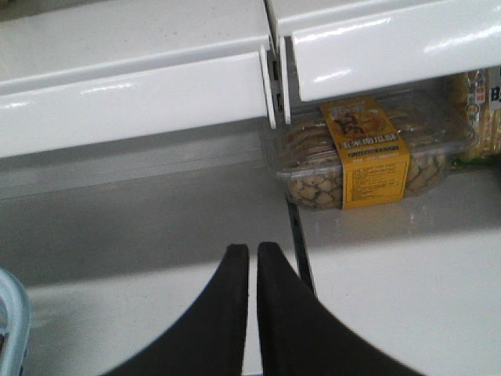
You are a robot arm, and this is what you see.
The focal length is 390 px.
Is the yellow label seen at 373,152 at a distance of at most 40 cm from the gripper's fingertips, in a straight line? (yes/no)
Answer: yes
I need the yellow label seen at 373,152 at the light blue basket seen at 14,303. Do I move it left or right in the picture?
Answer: left
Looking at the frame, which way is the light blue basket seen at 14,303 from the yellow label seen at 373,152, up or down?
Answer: down
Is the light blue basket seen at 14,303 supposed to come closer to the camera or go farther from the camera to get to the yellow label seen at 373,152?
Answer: farther
